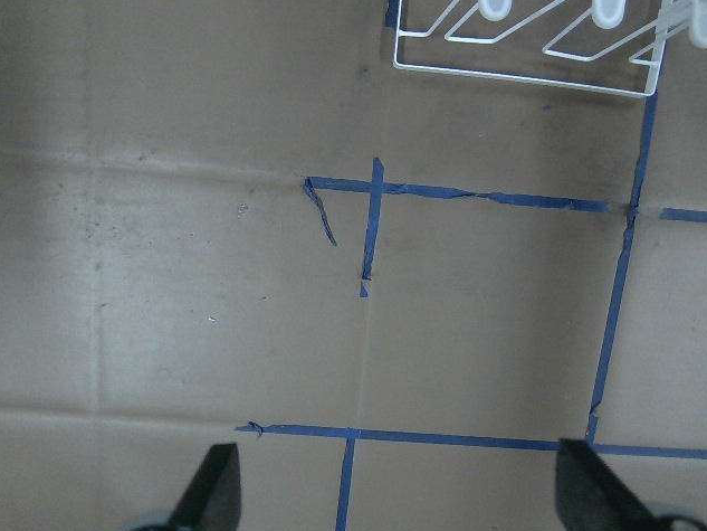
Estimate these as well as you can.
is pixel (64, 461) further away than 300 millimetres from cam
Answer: yes
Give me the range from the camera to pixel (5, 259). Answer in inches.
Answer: approx. 18.4 inches
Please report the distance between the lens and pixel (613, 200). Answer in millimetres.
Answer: approx. 472 millimetres
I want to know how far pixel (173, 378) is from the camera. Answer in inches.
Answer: approx. 19.4 inches
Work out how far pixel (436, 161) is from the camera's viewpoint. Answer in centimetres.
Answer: approx. 46.1 centimetres
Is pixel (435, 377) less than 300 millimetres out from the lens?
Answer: no
